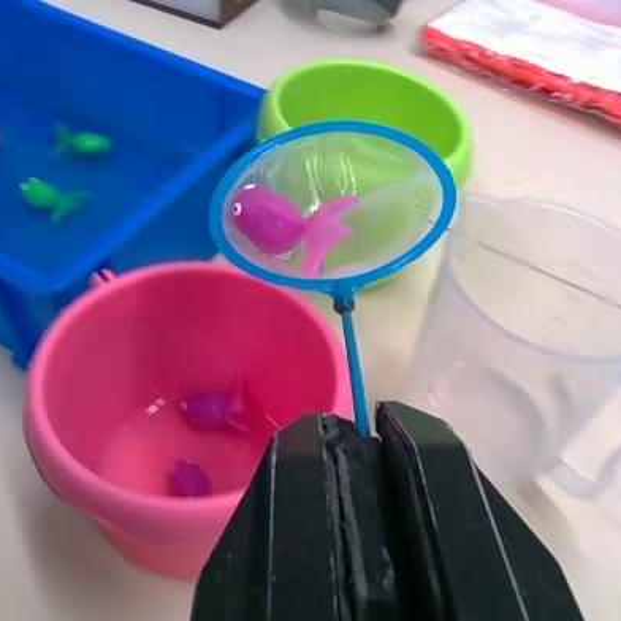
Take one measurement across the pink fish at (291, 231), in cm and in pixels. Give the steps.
Physical span ≈ 3.4 cm
Endpoints: (237, 226), (346, 237)
Apparent span = √((346 - 237)² + (237 - 226)²) = 110 px
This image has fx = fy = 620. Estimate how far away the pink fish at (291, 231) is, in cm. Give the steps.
Depth = focal length · physical span / apparent span = 620 · 3.4 / 110 = 19.2 cm
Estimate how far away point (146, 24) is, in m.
0.533
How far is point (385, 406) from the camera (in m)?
0.085
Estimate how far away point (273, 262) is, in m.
0.188
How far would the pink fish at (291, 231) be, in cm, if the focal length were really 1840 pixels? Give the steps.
Depth = focal length · physical span / apparent span = 1840 · 3.4 / 110 = 56.9 cm
